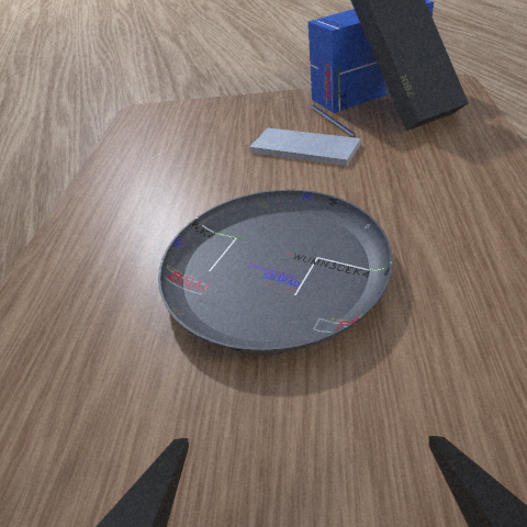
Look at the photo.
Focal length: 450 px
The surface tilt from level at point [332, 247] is 0 deg.
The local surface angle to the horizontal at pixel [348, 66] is 90 deg.
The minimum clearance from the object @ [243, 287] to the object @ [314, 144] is 57 mm.
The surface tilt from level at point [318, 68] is 90 deg.
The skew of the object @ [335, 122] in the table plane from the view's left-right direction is 66 deg.
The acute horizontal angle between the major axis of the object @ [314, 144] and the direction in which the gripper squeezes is 25 deg.
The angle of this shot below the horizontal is 42 deg.
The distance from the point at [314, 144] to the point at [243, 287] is 162 mm.
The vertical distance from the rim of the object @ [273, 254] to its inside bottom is 10 mm.
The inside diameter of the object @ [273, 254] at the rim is 131 mm.
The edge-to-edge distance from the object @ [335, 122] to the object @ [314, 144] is 9 mm.
